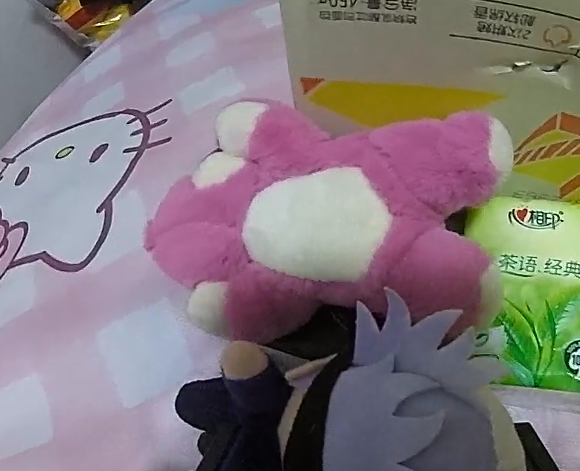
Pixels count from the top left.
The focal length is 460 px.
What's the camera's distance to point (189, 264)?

about 14.5 cm

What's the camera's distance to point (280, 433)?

about 10.1 cm

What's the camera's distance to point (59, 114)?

about 31.7 cm

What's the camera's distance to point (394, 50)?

about 11.9 cm

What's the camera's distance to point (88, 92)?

about 32.1 cm

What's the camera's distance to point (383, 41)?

about 11.7 cm

